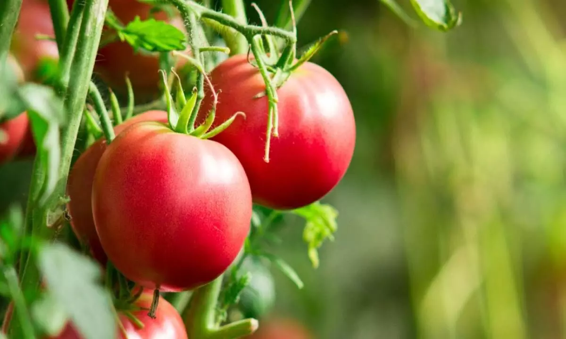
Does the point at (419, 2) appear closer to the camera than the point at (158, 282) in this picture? no
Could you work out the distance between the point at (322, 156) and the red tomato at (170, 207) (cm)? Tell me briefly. About 8.9 centimeters.
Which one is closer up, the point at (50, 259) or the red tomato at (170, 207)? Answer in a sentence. The point at (50, 259) is closer.
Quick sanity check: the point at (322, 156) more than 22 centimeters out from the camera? yes
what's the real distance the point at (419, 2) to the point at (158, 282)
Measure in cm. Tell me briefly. Estimated: 22.0 centimeters.
